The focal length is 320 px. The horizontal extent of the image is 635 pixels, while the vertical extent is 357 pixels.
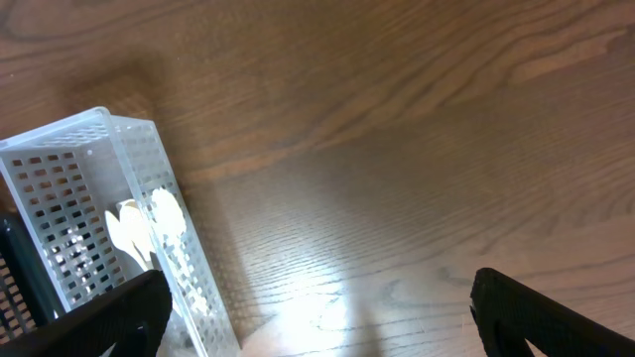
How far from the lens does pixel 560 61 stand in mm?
335

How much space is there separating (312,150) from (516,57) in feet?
0.785

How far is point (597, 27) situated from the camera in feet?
1.075

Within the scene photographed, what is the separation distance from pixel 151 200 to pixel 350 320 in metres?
0.273

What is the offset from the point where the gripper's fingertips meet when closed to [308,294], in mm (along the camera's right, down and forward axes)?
(-8, 110, 304)

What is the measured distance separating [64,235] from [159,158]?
126 mm

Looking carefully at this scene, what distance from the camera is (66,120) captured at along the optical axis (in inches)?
11.28

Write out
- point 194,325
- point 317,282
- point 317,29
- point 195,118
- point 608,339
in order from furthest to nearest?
point 317,282 → point 195,118 → point 317,29 → point 194,325 → point 608,339

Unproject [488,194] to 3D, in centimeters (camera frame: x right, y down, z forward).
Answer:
(19.8, 2.0, 36.4)

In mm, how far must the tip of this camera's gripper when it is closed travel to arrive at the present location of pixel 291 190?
286

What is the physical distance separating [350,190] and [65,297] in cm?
31.5

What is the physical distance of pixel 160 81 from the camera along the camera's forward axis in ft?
1.204

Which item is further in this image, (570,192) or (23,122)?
(23,122)

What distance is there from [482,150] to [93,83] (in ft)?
1.482

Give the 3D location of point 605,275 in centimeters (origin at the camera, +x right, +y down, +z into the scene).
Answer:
(33.7, 11.4, 36.9)

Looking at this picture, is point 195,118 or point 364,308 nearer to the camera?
point 195,118

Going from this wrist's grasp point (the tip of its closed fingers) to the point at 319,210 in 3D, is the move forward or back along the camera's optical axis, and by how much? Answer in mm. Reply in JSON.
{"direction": "forward", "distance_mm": 286}

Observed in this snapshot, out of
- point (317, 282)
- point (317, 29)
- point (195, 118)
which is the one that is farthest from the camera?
point (317, 282)

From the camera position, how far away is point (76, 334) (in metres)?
0.061

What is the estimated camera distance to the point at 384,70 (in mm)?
349

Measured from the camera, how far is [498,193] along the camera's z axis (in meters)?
0.363

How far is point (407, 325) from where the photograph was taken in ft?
1.304

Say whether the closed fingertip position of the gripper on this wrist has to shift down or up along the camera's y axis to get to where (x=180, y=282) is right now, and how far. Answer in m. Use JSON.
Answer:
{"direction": "down", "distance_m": 0.073}

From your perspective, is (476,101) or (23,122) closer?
(476,101)

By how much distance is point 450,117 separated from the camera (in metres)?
0.353

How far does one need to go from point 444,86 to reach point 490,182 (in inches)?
4.73

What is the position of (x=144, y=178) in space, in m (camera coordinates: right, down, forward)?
(-0.171, 0.001, 0.321)
